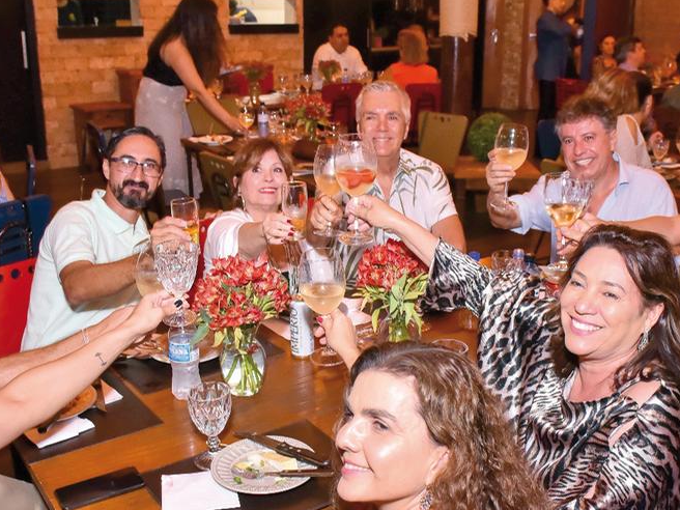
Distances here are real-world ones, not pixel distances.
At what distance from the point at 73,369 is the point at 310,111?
4.90m

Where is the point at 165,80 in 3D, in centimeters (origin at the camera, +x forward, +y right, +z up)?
(650, -133, 133)

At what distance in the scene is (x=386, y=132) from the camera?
3808 millimetres

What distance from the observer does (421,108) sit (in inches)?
343

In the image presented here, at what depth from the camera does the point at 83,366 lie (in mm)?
2271

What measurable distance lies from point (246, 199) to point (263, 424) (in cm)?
136

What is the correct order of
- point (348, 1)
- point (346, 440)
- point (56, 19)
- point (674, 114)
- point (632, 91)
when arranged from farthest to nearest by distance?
point (348, 1) → point (56, 19) → point (674, 114) → point (632, 91) → point (346, 440)

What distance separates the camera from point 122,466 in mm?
2200

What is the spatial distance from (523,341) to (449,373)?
939mm

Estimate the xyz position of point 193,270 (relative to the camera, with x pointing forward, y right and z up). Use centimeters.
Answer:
(249, -43, -5)

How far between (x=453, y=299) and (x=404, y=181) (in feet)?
4.07

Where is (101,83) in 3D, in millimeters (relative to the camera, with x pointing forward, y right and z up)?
(10265, -2866, 2059)

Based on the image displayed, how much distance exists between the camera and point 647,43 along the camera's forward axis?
16.1 meters

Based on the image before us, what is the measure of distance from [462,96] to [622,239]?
16.8 ft

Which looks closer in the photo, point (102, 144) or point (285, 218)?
point (285, 218)

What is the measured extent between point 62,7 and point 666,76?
24.4ft

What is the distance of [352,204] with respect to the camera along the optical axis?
9.40 feet

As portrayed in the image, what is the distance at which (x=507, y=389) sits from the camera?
2404 mm

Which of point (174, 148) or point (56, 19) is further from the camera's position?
point (56, 19)

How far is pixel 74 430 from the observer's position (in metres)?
2.37

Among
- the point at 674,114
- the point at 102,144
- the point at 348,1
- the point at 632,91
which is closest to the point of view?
the point at 102,144

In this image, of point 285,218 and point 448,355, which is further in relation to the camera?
point 285,218

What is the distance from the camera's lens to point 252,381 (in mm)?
2568
